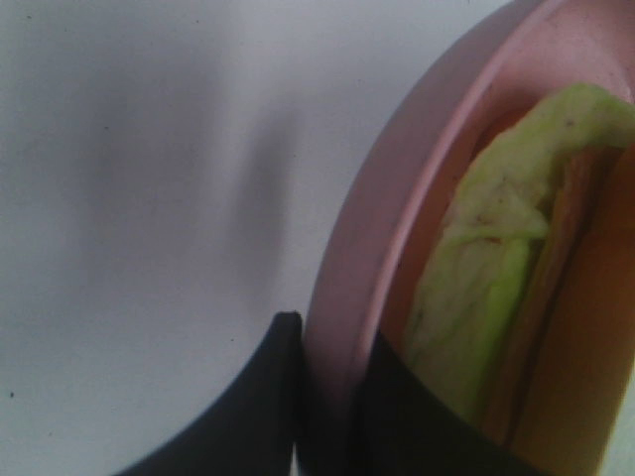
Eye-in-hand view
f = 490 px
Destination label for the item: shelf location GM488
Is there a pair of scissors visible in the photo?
No, there is not.
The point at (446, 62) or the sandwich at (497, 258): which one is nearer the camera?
The point at (446, 62).
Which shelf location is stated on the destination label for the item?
GM488
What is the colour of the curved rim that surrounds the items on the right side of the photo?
Pink
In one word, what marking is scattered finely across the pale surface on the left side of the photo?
Specks
